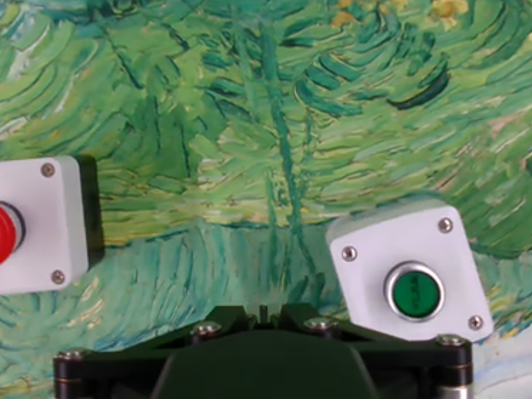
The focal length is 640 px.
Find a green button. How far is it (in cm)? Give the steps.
Pixel: (415, 291)
Opposite edges: (392, 294), (439, 294)
Size in the image = 439 - 392 = 47 px
Physical size: about 2.4 cm
Distance = focal length * physical size / size in the image = 640 * 2.4 / 47 = 32.7 cm
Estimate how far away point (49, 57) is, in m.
0.42
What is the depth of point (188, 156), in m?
0.42
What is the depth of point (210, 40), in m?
0.42
